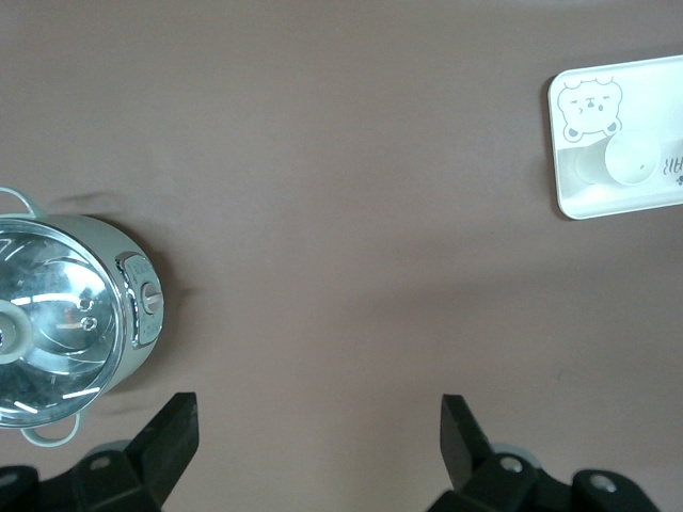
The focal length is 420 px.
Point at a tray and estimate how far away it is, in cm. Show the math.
Position in the image: (620, 101)
Edge pixels: (614, 65), (628, 212)
Apparent span = sqrt((628 - 614)**2 + (212 - 65)**2) = 148 px
Real span ~ 22.1 cm
Distance from the camera = focal length * real span / apparent span = 420 * 22.1 / 148 = 62.7 cm
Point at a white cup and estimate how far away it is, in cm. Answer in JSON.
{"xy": [624, 159], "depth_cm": 56.3}
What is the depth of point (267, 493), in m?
0.644
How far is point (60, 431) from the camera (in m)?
0.604
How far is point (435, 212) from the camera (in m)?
0.621
